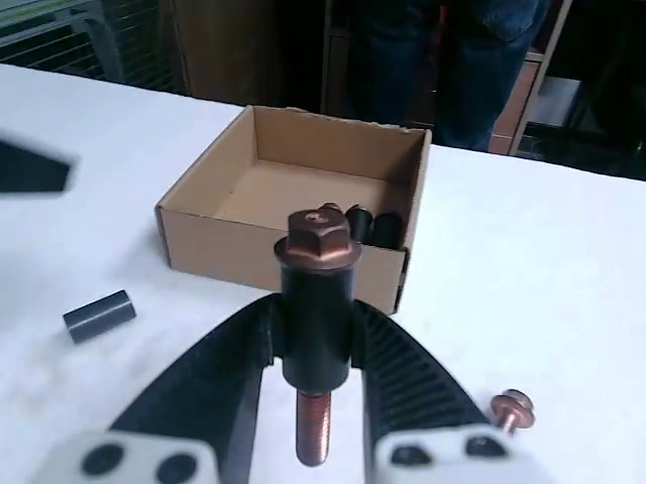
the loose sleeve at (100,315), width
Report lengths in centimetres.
About 2 centimetres
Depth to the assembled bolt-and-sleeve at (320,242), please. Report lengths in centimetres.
About 11 centimetres
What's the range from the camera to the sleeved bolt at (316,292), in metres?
About 0.11 metres
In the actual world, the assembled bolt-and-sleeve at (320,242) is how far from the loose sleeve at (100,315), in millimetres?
About 187 millimetres
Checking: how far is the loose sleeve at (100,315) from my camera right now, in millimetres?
About 248 millimetres
